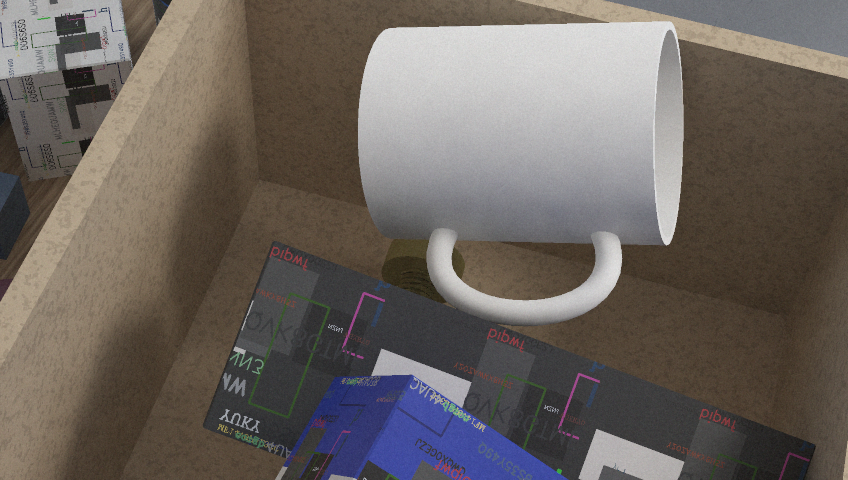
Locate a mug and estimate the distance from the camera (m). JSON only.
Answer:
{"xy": [524, 147], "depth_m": 0.522}

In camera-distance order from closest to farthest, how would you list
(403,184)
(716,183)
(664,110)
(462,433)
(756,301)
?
(462,433) → (403,184) → (664,110) → (716,183) → (756,301)

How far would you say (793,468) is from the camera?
51.9 cm

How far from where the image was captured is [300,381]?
1.654 ft

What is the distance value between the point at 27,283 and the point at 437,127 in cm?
15.9

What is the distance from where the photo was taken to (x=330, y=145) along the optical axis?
0.695 m

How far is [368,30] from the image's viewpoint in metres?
0.623

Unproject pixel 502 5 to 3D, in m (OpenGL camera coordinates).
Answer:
(0.033, 0.098, -0.588)

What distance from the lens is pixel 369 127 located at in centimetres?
54.0

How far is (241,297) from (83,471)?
0.139 meters

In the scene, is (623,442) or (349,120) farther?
(349,120)

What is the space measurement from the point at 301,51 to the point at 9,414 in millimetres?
232

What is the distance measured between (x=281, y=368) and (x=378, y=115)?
0.345 ft

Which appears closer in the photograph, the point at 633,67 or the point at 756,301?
the point at 633,67

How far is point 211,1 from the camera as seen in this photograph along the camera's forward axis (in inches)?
23.12

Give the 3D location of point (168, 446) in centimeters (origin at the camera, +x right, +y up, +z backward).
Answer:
(-11.6, -9.4, -64.2)

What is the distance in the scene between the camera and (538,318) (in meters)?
0.533

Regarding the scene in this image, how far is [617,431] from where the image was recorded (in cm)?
51.4
